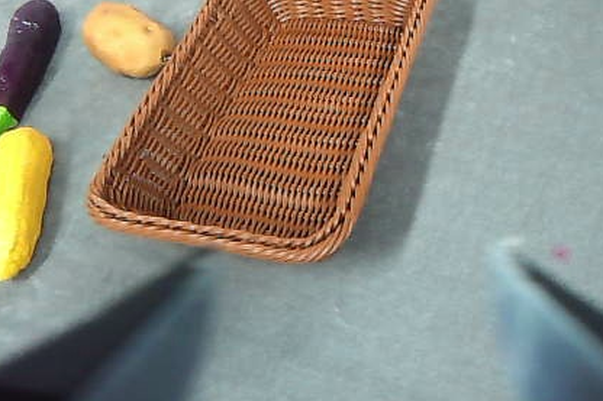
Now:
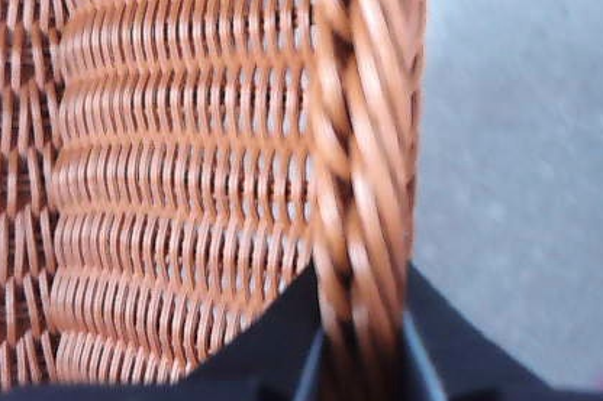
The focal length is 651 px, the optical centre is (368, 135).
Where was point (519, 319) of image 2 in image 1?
[458, 202]
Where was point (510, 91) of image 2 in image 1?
hidden
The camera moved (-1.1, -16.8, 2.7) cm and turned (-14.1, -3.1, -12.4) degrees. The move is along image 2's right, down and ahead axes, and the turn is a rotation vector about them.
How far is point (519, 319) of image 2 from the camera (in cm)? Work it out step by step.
In image 1: (458, 202)
Lens distortion: small
Without the rotation = (458, 202) rotated by (14.1, 3.1, 12.4) degrees = (495, 64)
Parallax in y = 64 - 319 = -255 px
Pixels from centre = 64 - 135 = -71 px
Depth = (focal length * move down - pixels from centre * move ahead) / parallax = (651 * (-16.8) - (-71) * 2.7) / (-255) = (-10936.8 - (-191.7)) / (-255) = -10745.1 / (-255) = 42.1 cm
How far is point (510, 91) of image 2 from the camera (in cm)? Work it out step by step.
In image 1: hidden, so can't triangulate
Depth by eye ≈ 49.7 cm
